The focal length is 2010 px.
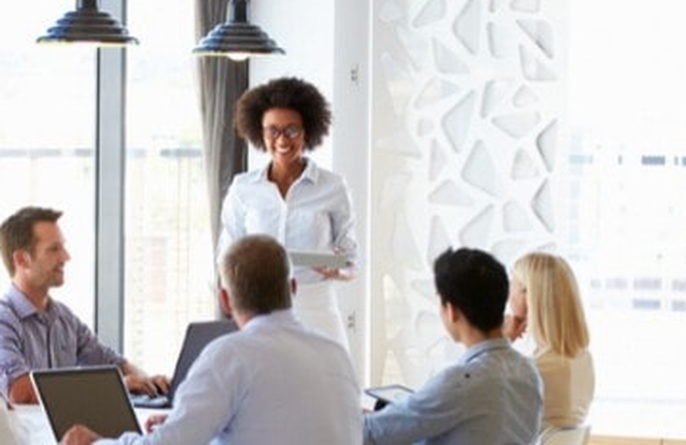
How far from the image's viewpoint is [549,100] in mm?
8748

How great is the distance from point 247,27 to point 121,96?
1649 mm

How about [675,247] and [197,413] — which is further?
[675,247]

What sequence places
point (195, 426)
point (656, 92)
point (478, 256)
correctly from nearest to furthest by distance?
point (195, 426), point (478, 256), point (656, 92)

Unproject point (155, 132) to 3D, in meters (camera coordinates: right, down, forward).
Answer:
(-0.80, -0.38, 8.58)

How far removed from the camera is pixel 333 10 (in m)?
8.72

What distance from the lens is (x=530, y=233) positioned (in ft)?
28.9

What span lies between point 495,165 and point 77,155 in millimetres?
1848

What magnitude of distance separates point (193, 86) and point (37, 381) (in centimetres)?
389

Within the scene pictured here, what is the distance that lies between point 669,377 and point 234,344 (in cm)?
511

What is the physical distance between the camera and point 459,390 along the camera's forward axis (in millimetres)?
5294

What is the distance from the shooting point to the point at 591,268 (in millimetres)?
9533

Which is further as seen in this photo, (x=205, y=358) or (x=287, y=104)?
(x=287, y=104)

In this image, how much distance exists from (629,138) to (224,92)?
2015mm

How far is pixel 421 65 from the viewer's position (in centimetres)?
888

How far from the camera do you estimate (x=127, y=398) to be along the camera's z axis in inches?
204

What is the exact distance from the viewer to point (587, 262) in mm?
9541

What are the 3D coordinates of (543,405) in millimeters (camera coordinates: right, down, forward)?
(579, 530, 5849)

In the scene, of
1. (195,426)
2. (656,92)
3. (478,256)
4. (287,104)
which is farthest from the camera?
(656,92)

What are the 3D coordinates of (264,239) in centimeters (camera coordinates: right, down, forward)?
(-19, 4, 481)

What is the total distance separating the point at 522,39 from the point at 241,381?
446cm

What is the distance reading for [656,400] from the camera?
9.41 meters

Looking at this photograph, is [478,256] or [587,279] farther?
[587,279]
